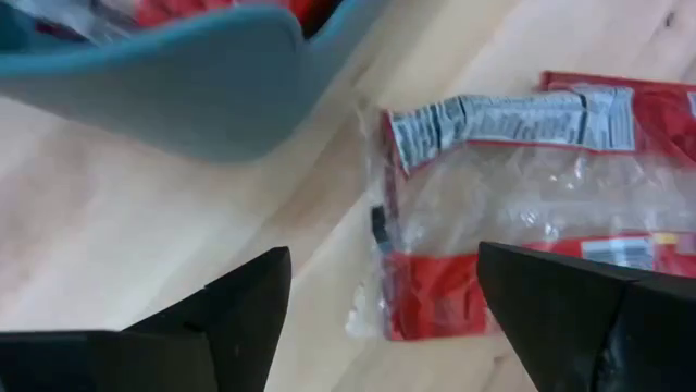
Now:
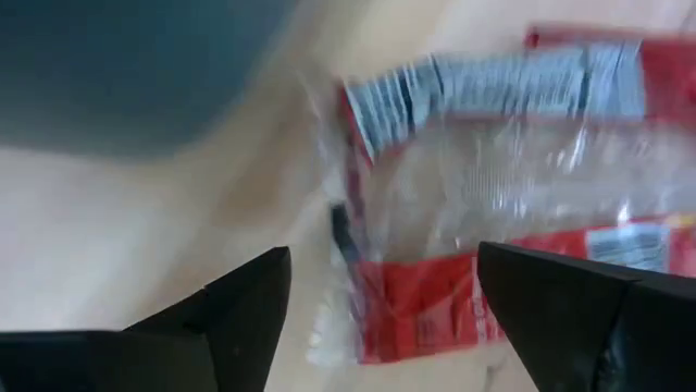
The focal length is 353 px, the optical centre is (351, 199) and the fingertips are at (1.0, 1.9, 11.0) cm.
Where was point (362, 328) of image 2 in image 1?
[391, 309]
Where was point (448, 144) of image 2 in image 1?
[469, 164]
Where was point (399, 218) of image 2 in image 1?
[427, 220]
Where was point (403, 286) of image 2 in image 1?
[427, 276]
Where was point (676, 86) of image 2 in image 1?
[663, 127]
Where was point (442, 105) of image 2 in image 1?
[464, 133]
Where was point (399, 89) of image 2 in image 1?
[431, 119]
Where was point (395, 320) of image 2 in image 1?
[419, 304]
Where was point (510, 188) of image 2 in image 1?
[518, 202]
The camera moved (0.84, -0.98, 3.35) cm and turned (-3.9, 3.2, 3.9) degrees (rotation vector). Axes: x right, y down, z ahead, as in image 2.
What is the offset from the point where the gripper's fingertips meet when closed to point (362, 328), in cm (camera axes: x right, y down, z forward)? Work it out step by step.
Match in image 1: (391, 309)
Lens distortion: small
With the camera's turn undone = (391, 309) rotated by (3.9, -3.2, -3.9) degrees = (377, 280)
Shift in y = 280 - 328 = -48 px
Pixels from centre = 280 - 199 = 81 px
Depth = (focal length * move down - pixels from centre * move ahead) / shift = (353 * (-0.98) - 81 * 3.35) / (-48) = (-345.94 - 271.35) / (-48) = -617.29 / (-48) = 12.9 cm
Right of the camera = (x - centre x) * depth / focal length = (362 - 351) * 12.9 / 353 = 0.4 cm
Down from the camera = (y - centre y) * depth / focal length = (328 - 199) * 12.9 / 353 = 4.7 cm
From the fingertips = (right, down, depth) - fingertips = (0.4, 4.7, 12.9) - (1.0, 1.9, 11.0) = (-0.6, 2.8, 1.9) cm
If I closed now, would that point be between the fingertips? no
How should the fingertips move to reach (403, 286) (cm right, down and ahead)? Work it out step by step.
Match in image 1: (427, 276)
Lens distortion: small
With the camera's turn undone = (427, 276) rotated by (3.9, -3.2, -3.9) degrees = (410, 246)
Shift in y = 246 - 286 = -40 px
Pixels from centre = 246 - 199 = 47 px
Depth = (focal length * move down - pixels from centre * move ahead) / shift = (353 * (-0.98) - 47 * 3.35) / (-40) = (-345.94 - 157.45) / (-40) = -503.39 / (-40) = 12.6 cm
Right of the camera = (x - centre x) * depth / focal length = (403 - 351) * 12.6 / 353 = 1.9 cm
Down from the camera = (y - centre y) * depth / focal length = (286 - 199) * 12.6 / 353 = 3.1 cm
From the fingertips = (right, down, depth) - fingertips = (1.9, 3.1, 12.6) - (1.0, 1.9, 11.0) = (0.9, 1.2, 1.6) cm
If I closed now, would that point be between the fingertips? maybe
